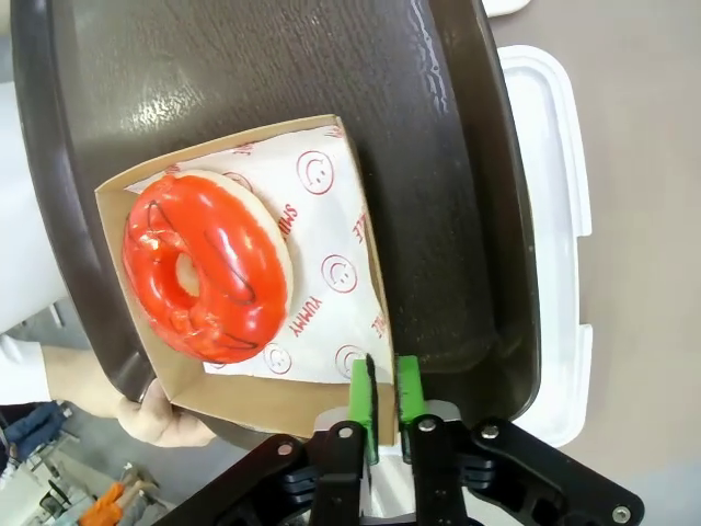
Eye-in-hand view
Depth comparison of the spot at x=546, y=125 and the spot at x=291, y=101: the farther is the spot at x=546, y=125.
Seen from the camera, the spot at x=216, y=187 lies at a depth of 5.7 inches.
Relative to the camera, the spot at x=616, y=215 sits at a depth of 13.0 inches.
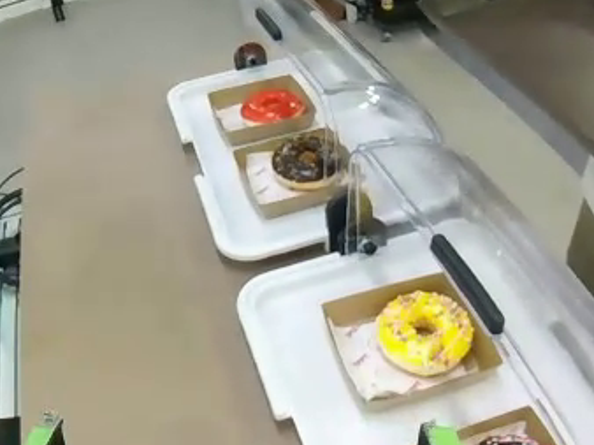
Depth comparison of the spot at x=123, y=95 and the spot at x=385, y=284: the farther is the spot at x=123, y=95.
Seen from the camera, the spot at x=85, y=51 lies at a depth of 127.3 inches.
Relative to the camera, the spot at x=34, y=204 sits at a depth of 34.4 inches.
